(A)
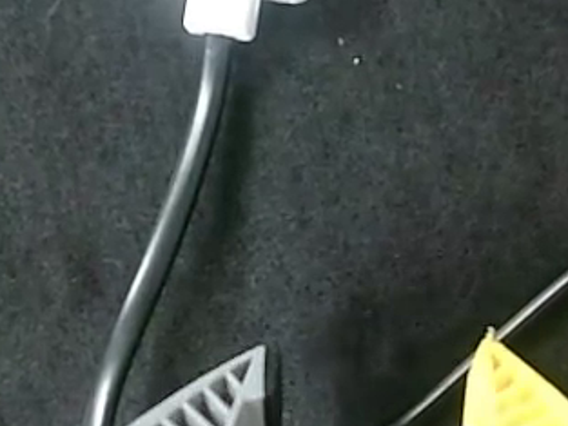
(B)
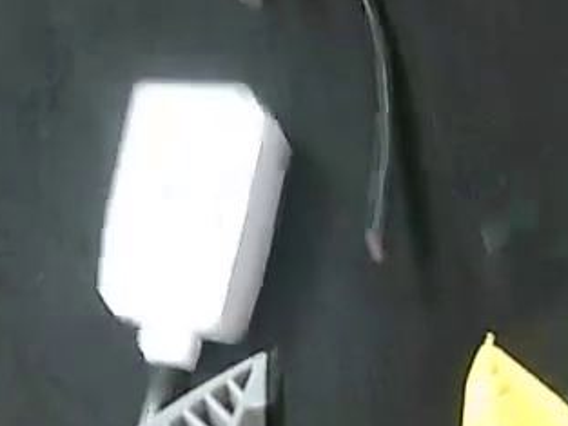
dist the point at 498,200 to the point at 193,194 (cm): 6.4
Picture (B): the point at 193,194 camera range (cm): 17.2
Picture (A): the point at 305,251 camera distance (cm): 13.9
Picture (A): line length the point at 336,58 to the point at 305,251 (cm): 3.3
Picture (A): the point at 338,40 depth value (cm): 13.9
